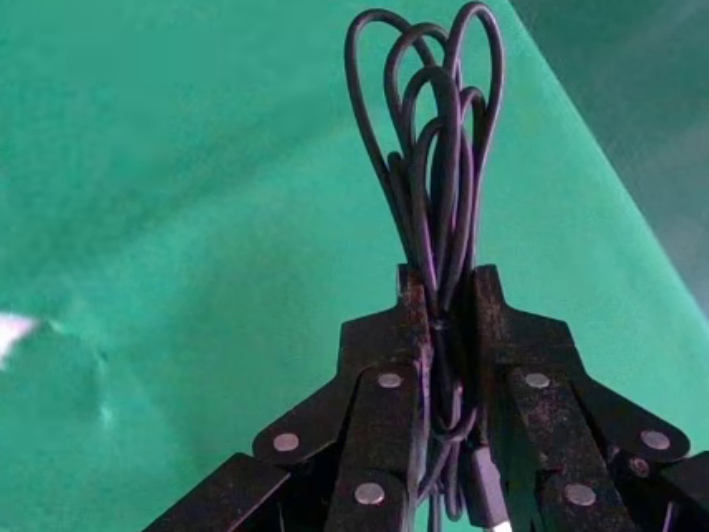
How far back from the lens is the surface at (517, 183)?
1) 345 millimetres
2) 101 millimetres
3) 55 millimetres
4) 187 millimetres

1

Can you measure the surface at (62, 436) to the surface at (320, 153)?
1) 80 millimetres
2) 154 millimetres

2

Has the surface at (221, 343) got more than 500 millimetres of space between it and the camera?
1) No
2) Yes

1

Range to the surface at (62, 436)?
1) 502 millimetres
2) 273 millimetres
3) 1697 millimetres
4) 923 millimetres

2

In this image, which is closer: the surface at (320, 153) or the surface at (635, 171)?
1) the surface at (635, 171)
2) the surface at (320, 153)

2

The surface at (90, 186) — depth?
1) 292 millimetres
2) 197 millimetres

1

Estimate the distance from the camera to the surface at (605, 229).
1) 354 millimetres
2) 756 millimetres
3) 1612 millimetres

1

